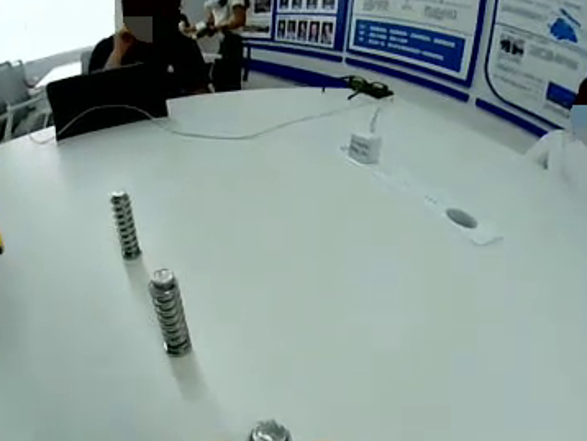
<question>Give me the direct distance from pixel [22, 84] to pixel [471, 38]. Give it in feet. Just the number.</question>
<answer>9.7</answer>
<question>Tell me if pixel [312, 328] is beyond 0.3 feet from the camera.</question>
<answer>yep</answer>
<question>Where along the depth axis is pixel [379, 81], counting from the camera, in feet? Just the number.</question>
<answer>8.2</answer>
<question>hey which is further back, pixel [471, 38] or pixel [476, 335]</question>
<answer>pixel [471, 38]</answer>
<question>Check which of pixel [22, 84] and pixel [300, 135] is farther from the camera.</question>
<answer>pixel [22, 84]</answer>
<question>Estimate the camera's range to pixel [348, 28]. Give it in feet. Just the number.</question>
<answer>8.3</answer>
